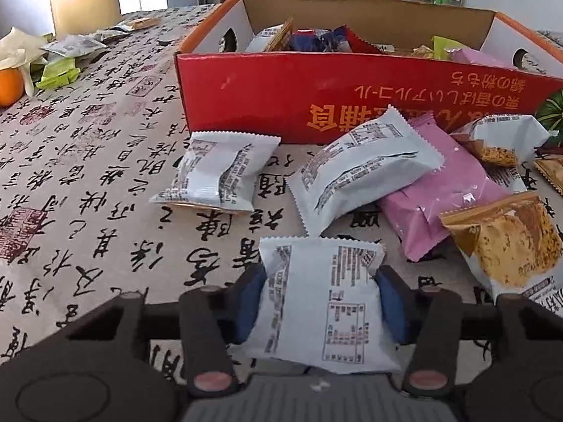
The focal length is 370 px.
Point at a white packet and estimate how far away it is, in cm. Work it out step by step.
Pixel: (382, 155)
Edges: (296, 203), (419, 134)
Size in the image = sqrt((419 - 296)^2 + (203 - 134)^2) = 141 px
Actual size: about 7.7 cm
Distance = focal length * actual size / size in the image = 370 * 7.7 / 141 = 20.2 cm
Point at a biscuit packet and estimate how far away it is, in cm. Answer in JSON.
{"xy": [510, 246], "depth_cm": 15.4}
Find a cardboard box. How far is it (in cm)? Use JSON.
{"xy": [299, 97], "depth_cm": 23.1}
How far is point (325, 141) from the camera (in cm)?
25.5
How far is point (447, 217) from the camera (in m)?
0.17
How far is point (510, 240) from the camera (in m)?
0.15
